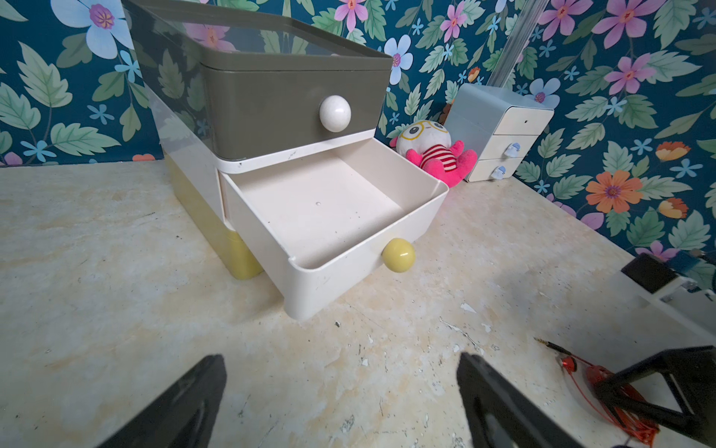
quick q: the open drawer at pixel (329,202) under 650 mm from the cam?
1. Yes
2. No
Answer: 1
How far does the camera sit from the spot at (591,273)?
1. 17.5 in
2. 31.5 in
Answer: 1
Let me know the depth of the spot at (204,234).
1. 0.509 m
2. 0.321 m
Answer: 2
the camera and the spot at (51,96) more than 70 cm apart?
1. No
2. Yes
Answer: 1
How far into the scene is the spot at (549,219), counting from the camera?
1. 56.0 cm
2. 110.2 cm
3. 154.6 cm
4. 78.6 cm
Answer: 1
